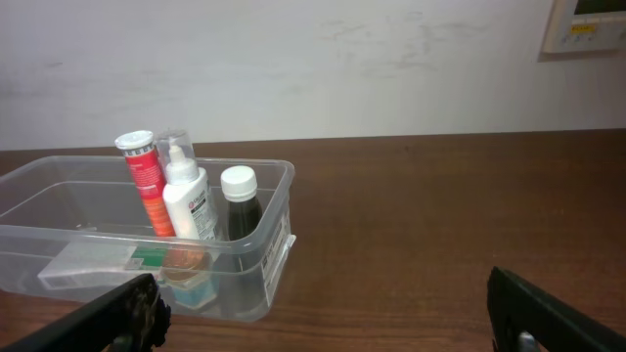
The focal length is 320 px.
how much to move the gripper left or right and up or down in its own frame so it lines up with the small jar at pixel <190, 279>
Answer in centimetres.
Left: 10.0 centimetres, down: 11.5 centimetres.
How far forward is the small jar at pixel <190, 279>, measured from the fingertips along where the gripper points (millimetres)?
129 millimetres.
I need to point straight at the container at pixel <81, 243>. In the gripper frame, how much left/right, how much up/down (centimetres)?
Left: 18.8 centimetres, down: 8.7 centimetres.
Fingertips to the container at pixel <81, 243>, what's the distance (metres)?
0.249 metres.
